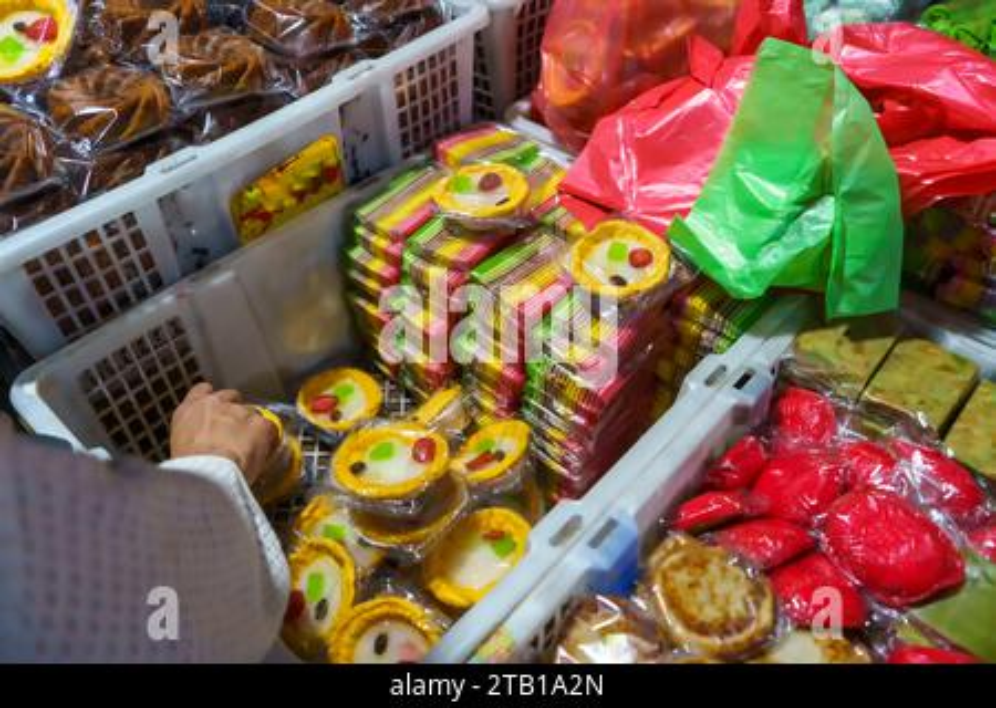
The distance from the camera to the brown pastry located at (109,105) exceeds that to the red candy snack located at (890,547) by 13.6 centimetres.
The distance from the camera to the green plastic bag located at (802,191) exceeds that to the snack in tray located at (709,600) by 11.9 centimetres.
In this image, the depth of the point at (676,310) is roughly 95.5 centimetres.
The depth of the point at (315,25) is 99.8 centimetres.
